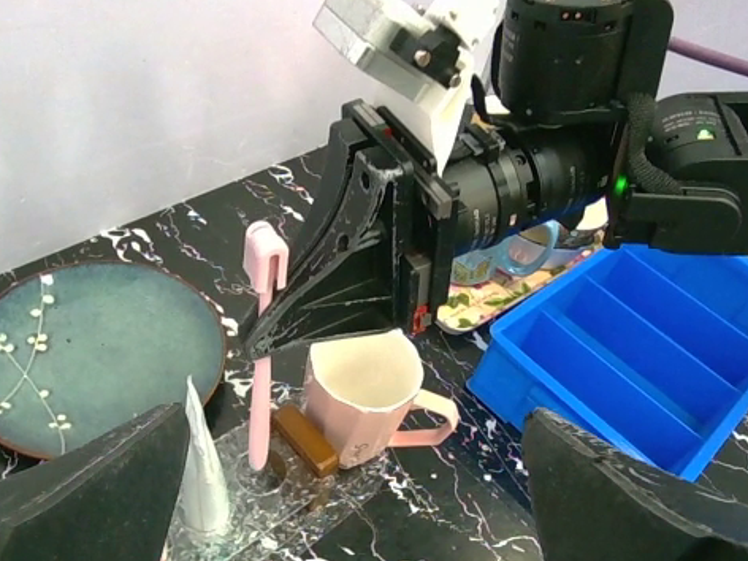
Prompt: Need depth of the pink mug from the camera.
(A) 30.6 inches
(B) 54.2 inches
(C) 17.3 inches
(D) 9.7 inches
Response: (C) 17.3 inches

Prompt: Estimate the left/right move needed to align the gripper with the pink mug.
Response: Right by 0.2 inches.

